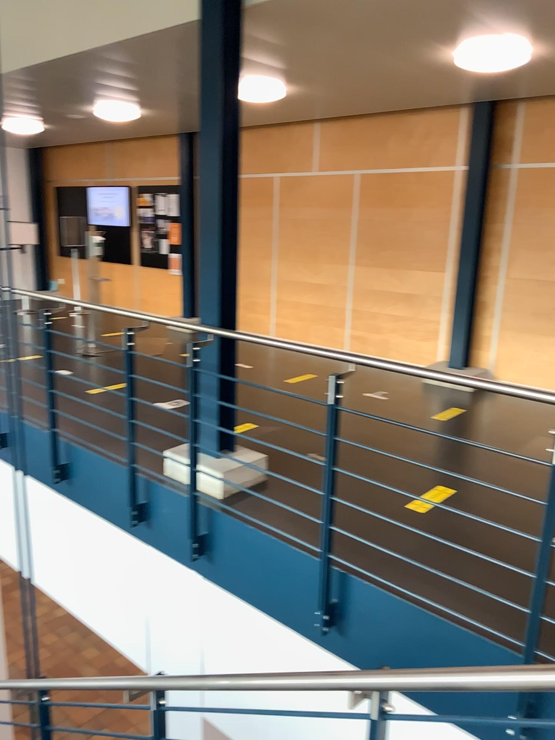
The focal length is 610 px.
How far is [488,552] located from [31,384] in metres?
2.21

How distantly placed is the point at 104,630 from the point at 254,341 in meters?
2.59

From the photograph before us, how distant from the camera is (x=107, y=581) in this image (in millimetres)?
4148

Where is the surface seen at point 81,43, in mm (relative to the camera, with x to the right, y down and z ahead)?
(-1227, -2000, 3854)

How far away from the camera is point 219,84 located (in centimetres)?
326

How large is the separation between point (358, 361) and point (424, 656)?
1.24 metres

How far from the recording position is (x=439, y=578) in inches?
105

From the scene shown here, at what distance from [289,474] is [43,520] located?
1.99 metres

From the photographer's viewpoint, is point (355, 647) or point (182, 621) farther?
point (182, 621)

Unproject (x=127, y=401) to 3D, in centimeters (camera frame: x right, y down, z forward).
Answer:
(-88, 23, 360)

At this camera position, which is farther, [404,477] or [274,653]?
[404,477]

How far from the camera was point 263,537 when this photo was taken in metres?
3.06

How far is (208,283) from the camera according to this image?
3426mm

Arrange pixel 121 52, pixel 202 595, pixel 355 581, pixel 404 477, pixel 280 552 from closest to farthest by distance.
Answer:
pixel 355 581, pixel 280 552, pixel 202 595, pixel 404 477, pixel 121 52

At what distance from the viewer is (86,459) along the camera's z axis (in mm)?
4035

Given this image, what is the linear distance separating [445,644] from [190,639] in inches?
67.6

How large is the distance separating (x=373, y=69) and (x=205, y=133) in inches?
60.4

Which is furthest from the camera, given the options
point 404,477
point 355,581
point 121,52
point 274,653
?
point 121,52

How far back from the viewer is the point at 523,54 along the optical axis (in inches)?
147

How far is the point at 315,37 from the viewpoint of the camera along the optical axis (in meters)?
3.57

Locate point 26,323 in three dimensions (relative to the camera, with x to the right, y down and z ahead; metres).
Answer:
(-1.06, -0.16, 2.60)

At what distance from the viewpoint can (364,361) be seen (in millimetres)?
2645

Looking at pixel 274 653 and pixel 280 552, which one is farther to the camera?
pixel 274 653
